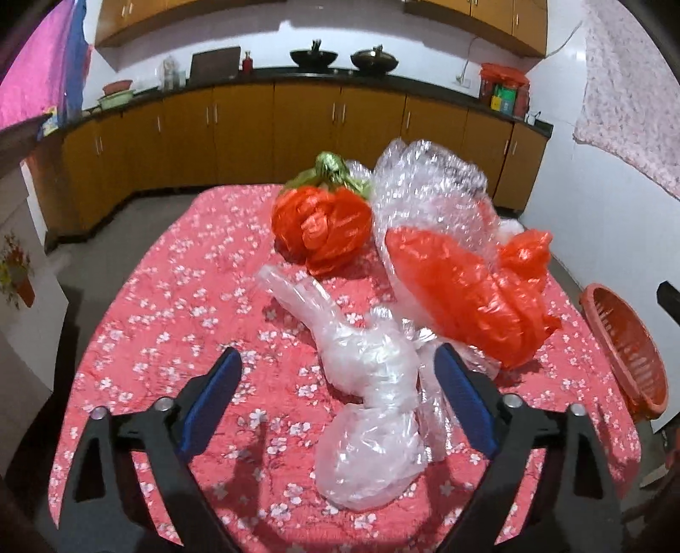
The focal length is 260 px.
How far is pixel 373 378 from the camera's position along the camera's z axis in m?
0.13

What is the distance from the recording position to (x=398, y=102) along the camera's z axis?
126.2 cm

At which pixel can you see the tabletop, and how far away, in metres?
[170, 298], 0.207 metres

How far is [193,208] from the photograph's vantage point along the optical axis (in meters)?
0.35

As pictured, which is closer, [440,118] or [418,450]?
[418,450]

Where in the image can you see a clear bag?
(370, 374)

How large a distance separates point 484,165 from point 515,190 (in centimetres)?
37.5

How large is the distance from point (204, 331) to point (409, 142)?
1602 millimetres

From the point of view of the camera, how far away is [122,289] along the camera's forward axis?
205mm

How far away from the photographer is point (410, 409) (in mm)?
119

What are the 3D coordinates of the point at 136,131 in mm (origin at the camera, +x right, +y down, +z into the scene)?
(-1409, -1004, 1190)

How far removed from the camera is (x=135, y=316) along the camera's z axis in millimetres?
183

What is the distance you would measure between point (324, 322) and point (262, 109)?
5.092 ft

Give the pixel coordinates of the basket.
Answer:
(625, 340)

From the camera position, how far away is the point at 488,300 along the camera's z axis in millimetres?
136

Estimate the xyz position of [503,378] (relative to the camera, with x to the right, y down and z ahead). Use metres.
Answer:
(0.134, 0.084, 0.173)

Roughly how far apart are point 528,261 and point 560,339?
10.6cm

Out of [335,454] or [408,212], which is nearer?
[335,454]

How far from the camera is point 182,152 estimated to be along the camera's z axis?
1.36 metres

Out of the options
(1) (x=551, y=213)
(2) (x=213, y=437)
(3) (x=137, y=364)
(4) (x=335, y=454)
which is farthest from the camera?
(1) (x=551, y=213)
